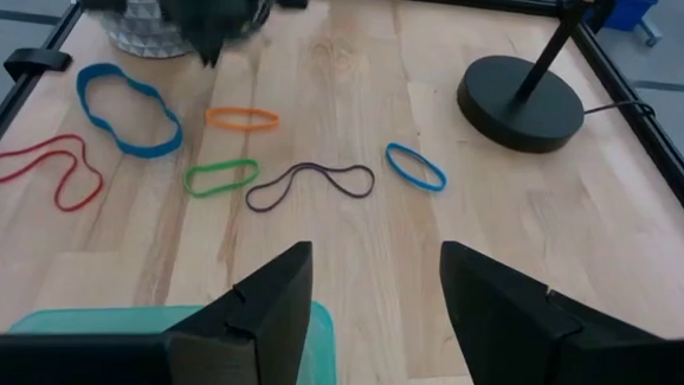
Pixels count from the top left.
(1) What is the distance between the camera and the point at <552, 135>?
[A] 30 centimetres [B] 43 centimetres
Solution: [B]
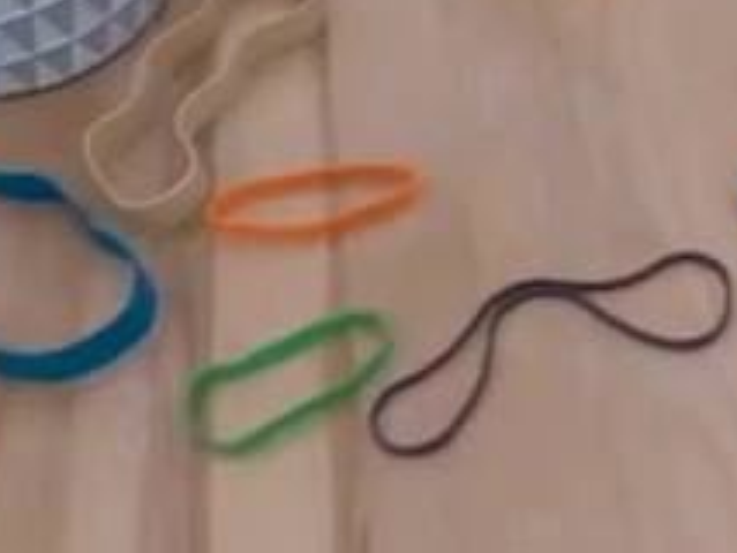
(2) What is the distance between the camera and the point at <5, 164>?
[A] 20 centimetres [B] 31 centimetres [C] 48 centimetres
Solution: [C]
